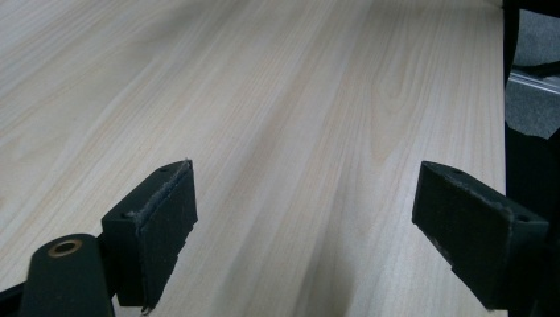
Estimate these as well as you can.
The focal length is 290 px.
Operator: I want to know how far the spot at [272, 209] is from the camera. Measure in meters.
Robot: 0.142m.
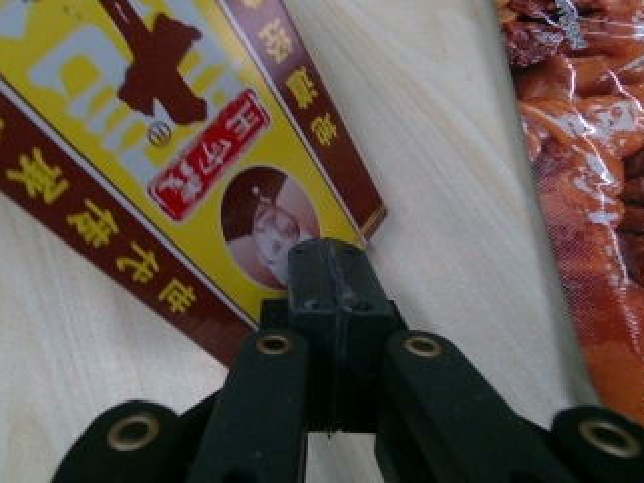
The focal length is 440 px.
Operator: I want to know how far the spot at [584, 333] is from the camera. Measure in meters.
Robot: 0.115m.
